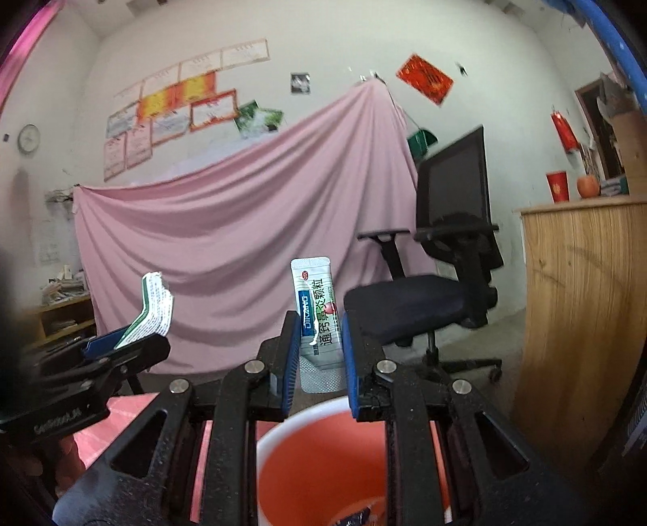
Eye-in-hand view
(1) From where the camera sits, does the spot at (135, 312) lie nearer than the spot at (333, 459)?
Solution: no
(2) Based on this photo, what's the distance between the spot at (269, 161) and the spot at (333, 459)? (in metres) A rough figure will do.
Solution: 1.08
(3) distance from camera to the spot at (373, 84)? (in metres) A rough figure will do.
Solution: 1.06
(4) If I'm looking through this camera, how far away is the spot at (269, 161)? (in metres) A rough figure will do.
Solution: 1.03
